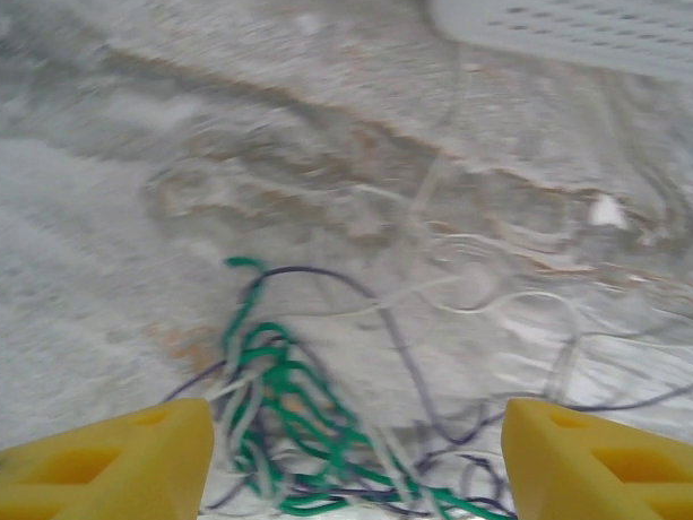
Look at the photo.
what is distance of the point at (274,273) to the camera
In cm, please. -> Roughly 19.0 centimetres
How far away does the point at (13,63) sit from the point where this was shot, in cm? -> Roughly 17.7 centimetres
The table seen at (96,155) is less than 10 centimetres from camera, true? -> No
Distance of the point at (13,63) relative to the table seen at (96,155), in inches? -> Roughly 1.9 inches
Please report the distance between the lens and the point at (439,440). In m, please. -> Roughly 0.198 metres
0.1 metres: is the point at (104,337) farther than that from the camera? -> Yes
